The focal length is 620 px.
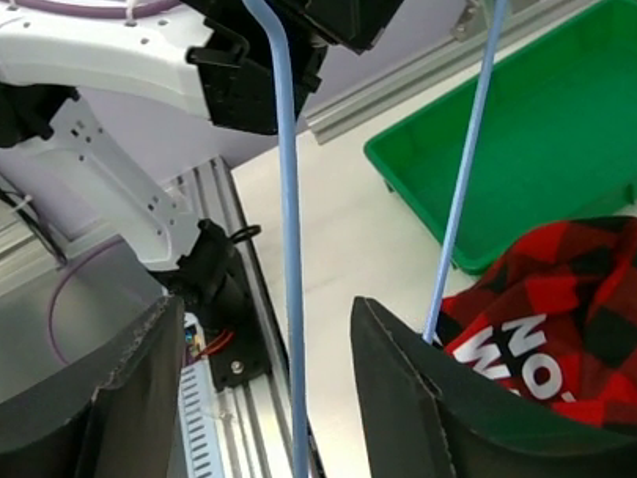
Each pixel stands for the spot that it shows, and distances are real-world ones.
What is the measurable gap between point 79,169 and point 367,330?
0.47m

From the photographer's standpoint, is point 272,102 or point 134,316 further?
point 134,316

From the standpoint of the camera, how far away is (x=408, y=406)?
0.300 ft

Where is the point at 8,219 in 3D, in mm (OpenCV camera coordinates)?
(-576, -36, 1101)

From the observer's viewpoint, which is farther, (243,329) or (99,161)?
(243,329)

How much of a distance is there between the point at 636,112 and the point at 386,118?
1.023 ft

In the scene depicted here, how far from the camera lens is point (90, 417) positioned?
0.250 ft

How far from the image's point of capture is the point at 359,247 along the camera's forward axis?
753 millimetres

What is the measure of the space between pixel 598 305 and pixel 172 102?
357mm

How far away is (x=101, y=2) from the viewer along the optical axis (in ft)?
1.33

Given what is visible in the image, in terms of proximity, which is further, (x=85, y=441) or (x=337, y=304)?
(x=337, y=304)

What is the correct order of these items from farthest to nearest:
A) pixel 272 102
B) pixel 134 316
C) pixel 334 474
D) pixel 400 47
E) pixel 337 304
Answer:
pixel 400 47
pixel 134 316
pixel 337 304
pixel 334 474
pixel 272 102

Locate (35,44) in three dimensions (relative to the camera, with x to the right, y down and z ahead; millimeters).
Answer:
(-194, -133, 404)

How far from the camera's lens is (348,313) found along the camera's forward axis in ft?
2.29

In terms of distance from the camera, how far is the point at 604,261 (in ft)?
1.62

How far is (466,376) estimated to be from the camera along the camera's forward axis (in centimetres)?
9.5

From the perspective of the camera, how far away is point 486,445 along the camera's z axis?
62mm

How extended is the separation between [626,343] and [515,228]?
0.22 meters

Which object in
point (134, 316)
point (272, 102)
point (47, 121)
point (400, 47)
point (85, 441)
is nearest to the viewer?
point (85, 441)

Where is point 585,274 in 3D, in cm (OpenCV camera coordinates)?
(21.0, 2.8, 50.1)

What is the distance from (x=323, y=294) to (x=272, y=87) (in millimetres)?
402

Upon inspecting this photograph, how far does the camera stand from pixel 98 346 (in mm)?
808

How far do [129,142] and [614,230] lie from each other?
67.6 centimetres
